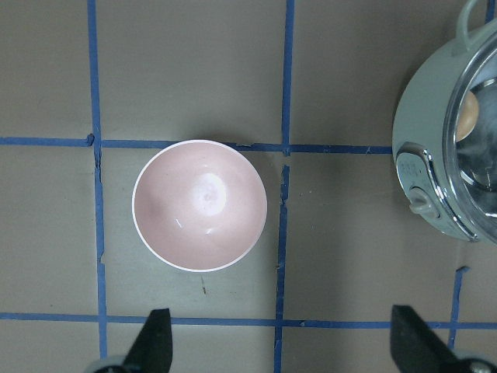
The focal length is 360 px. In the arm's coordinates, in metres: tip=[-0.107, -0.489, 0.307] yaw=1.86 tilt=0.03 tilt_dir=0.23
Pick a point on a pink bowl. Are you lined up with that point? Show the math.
Pink bowl: at (200, 203)
Spot straight below the gripper: (262, 210)
Error right in the image: about -0.077 m
Error up in the image: about -0.002 m
Image right, in the arm's axes = (cos(yaw), sin(yaw)) = (cos(1.86), sin(1.86)) = (-0.285, 0.958)
Image up, in the arm's axes = (-sin(yaw), cos(yaw)) = (-0.958, -0.285)
Move = error right * image right + error up * image up = -0.077 * (-0.285, 0.958) + (-0.002) * (-0.958, -0.285) = (0.024, -0.073) m
Target = tip + move = (-0.107, -0.489) + (0.024, -0.073) = (-0.083, -0.562) m
Length of the move = sqrt(0.024^2 + (-0.073)^2) = 0.077 m
Lined up (within 0.02 m)? 0.077 >= 0.02, so no
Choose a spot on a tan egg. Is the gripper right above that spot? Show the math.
Tan egg: at (470, 110)
Spot straight below the gripper: (262, 210)
Error right in the image: about 0.222 m
Error up in the image: about 0.107 m
Image right, in the arm's axes = (cos(yaw), sin(yaw)) = (cos(1.86), sin(1.86)) = (-0.285, 0.958)
Image up, in the arm's axes = (-sin(yaw), cos(yaw)) = (-0.958, -0.285)
Move = error right * image right + error up * image up = 0.222 * (-0.285, 0.958) + 0.107 * (-0.958, -0.285) = (-0.166, 0.182) m
Target = tip + move = (-0.107, -0.489) + (-0.166, 0.182) = (-0.273, -0.307) m
Length of the move = sqrt((-0.166)^2 + 0.182^2) = 0.246 m
Lined up (within 0.02 m)? 0.246 >= 0.02, so no
